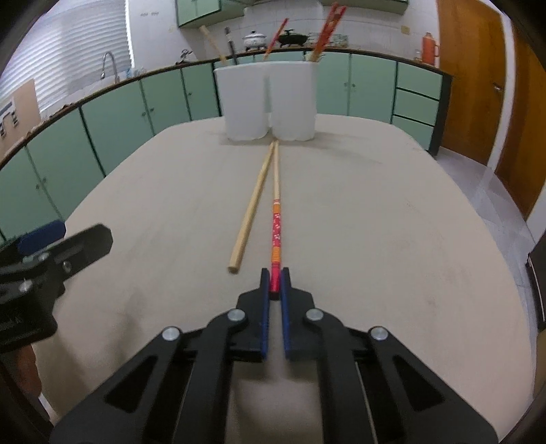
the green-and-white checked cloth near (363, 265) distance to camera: Not in the image.
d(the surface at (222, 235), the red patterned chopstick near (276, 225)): 44 millimeters.
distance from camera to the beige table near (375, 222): 164 millimeters.
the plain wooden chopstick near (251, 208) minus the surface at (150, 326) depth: 73 millimeters.
